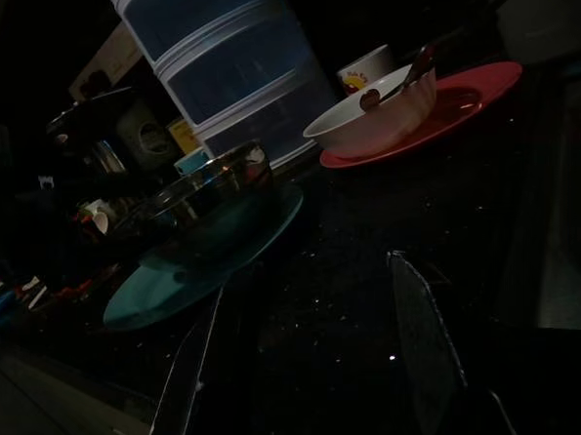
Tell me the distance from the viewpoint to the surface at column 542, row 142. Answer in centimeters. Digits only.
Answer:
28.3
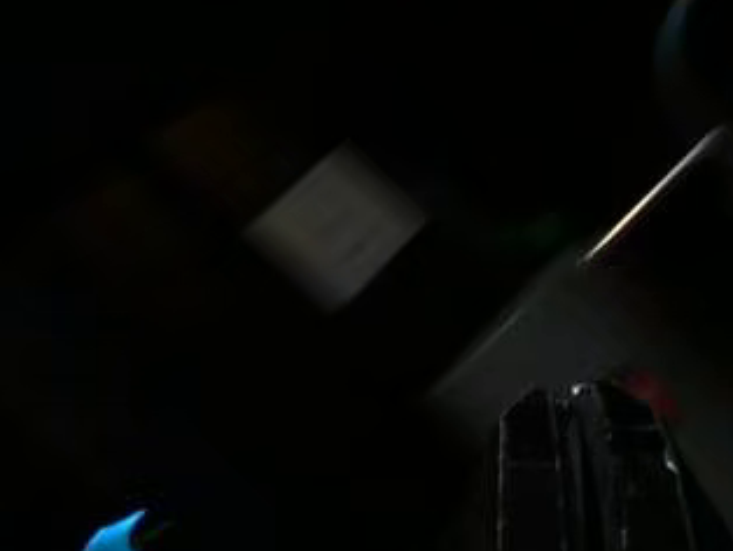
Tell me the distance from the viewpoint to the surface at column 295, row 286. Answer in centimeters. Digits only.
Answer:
63.9
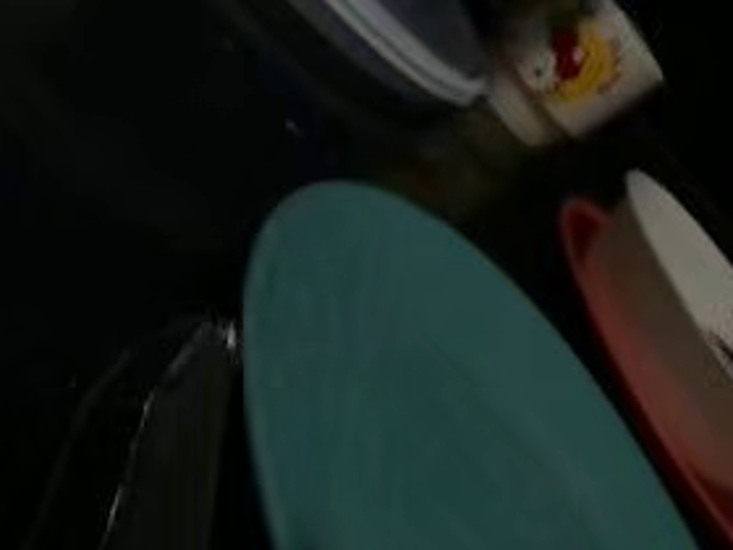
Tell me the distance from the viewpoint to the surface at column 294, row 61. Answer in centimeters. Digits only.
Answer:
35.4
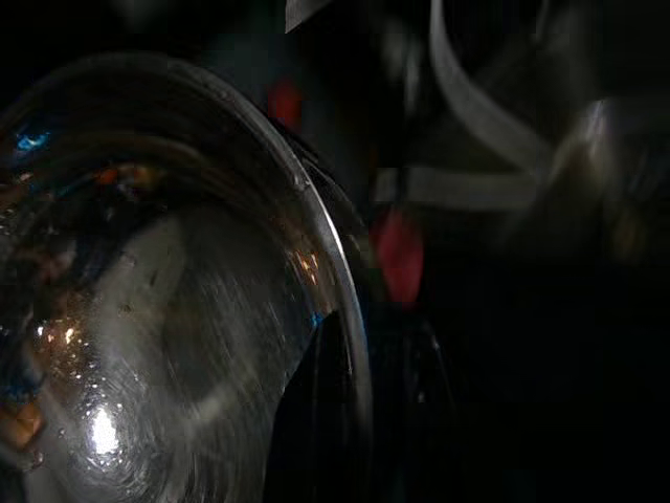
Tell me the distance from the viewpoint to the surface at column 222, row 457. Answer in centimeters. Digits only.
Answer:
13.5
